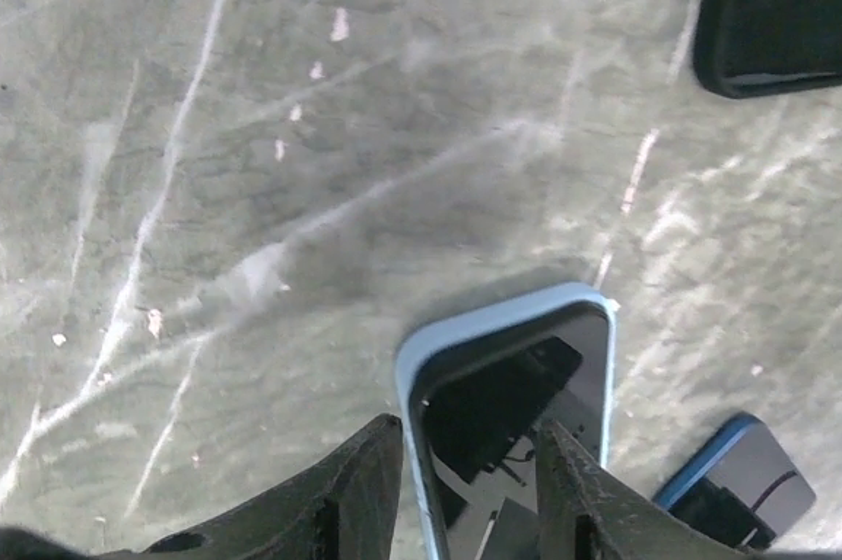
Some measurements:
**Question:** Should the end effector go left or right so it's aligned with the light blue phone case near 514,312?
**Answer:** Right

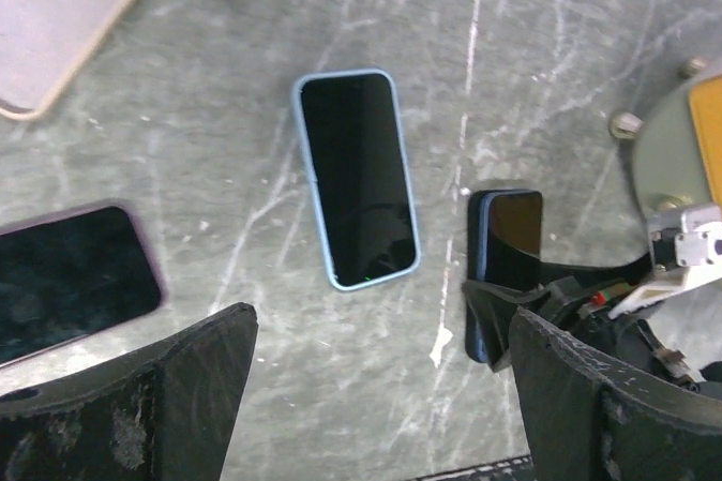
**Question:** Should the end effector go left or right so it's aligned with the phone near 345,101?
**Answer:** Left

